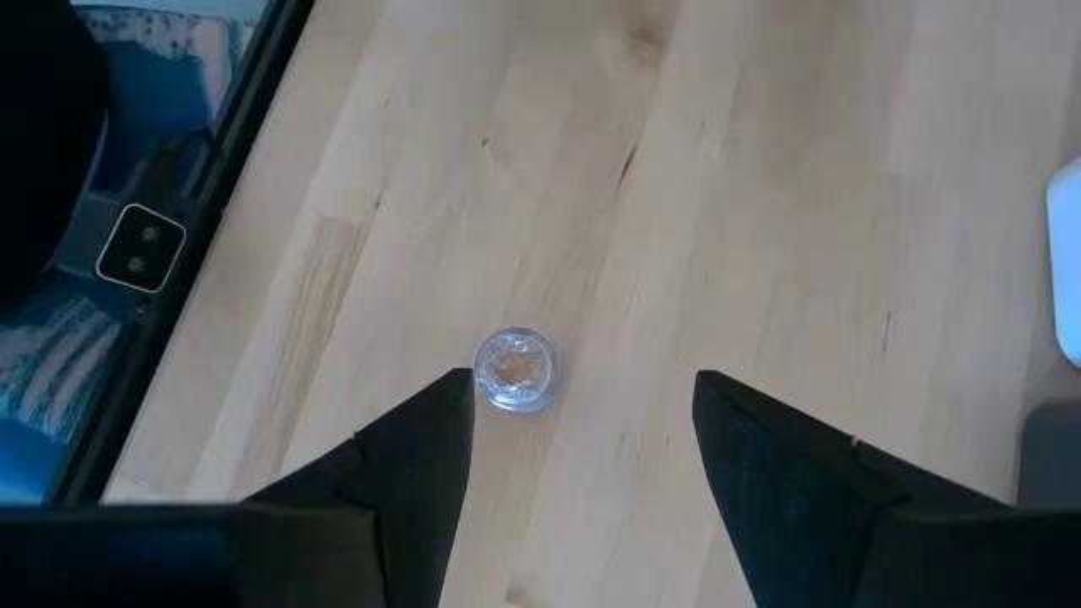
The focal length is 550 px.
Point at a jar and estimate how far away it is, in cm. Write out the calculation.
Location: (514, 367)
Endpoints: (516, 328), (516, 411)
Size in the image = 411 - 328 = 83 px
Physical size ≈ 3.9 cm
Depth = focal length · physical size / size in the image = 550 · 3.9 / 83 = 25.8 cm
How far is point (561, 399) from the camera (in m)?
0.31
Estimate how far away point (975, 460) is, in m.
0.29
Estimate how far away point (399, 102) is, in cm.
34.8
